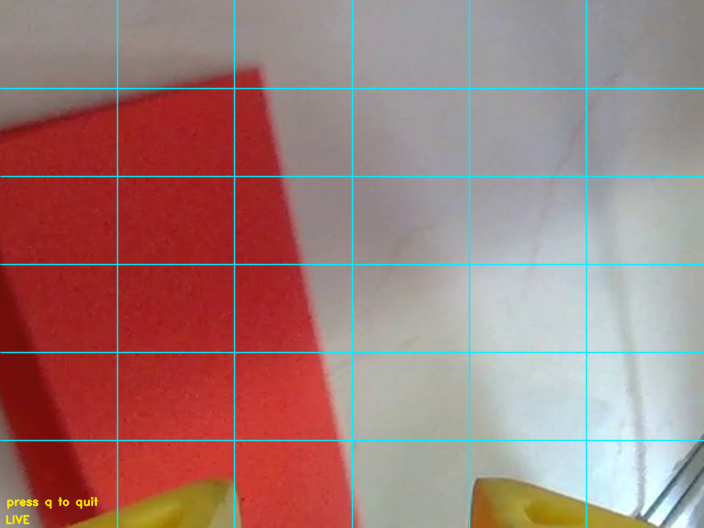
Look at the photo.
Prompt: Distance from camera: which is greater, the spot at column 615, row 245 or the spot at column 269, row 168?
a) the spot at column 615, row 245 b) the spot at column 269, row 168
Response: a

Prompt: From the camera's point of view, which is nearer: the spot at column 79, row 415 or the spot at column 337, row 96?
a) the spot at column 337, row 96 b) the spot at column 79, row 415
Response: b

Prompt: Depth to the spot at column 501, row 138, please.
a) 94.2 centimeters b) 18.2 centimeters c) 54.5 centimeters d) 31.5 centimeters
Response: d

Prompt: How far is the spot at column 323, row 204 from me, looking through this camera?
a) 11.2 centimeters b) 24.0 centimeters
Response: b

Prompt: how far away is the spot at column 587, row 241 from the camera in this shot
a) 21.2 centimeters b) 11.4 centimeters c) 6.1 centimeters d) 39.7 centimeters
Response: d

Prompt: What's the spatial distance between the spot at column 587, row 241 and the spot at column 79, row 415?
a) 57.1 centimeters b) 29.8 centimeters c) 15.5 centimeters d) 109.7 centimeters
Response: b

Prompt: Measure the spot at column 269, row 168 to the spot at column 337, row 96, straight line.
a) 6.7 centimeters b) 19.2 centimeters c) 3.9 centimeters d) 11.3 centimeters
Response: c

